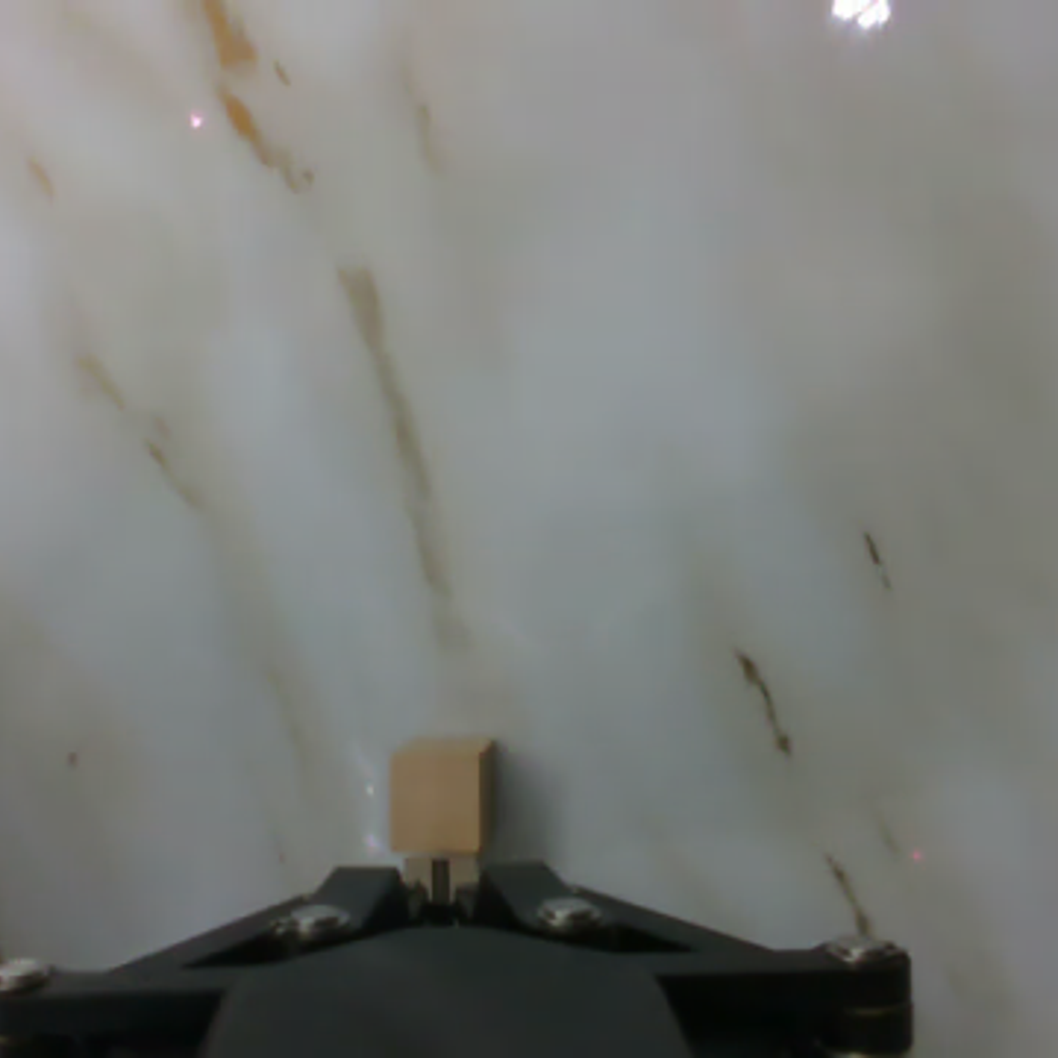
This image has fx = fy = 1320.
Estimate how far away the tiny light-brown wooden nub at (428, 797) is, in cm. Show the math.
Physical size: about 2.0 cm
Edge pixels: (392, 797), (492, 797)
Apparent size = 492 - 392 = 100 px
Distance = focal length * physical size / apparent size = 1320 * 2.0 / 100 = 26.4 cm
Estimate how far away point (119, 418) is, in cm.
29.2
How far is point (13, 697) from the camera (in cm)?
29.8
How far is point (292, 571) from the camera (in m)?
0.29
